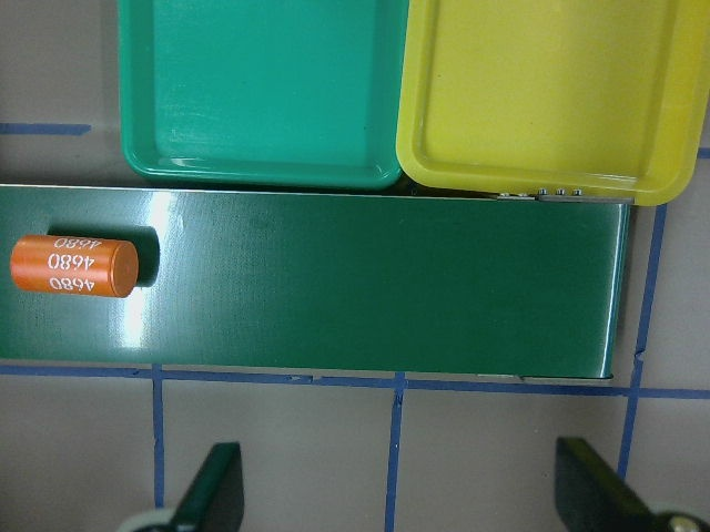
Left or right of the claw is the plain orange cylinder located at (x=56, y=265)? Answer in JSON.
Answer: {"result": "left"}
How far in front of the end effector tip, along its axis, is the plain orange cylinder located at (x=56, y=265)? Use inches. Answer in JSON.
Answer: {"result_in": 9.7}
